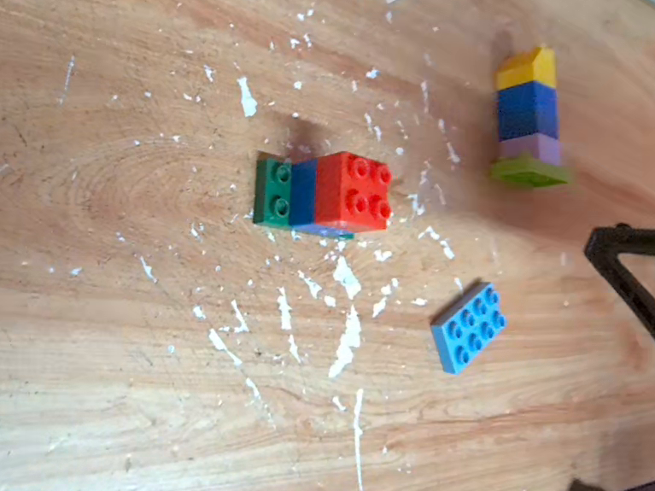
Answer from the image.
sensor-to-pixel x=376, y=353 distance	347 mm
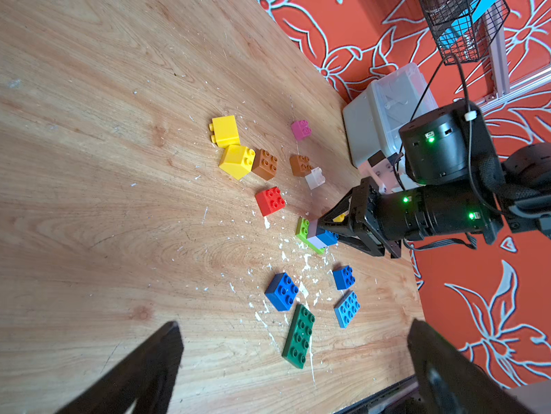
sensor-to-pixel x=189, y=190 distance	271 mm
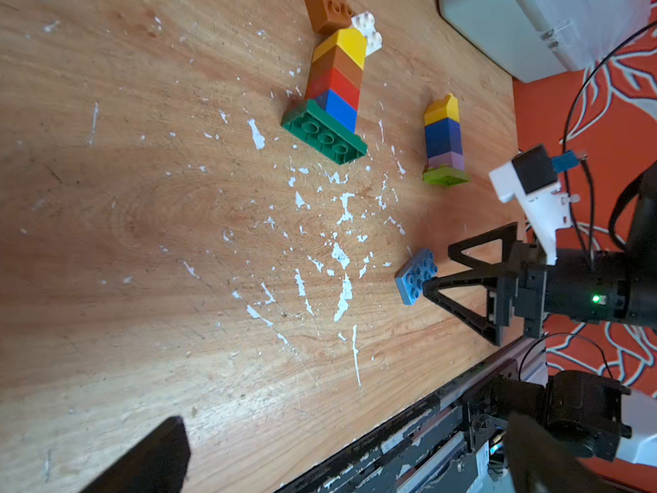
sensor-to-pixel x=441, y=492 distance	347 mm
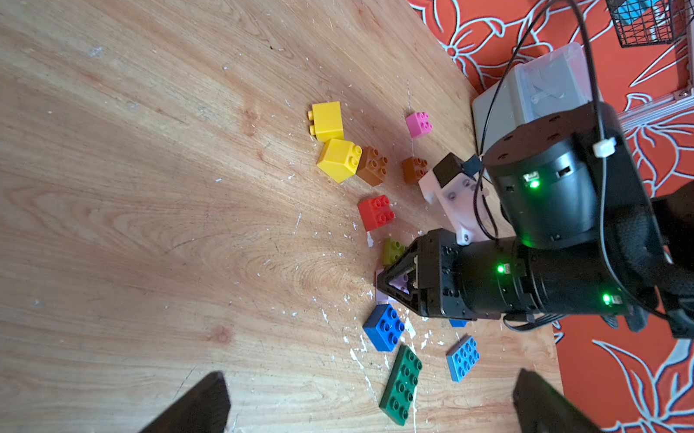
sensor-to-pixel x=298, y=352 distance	247 mm
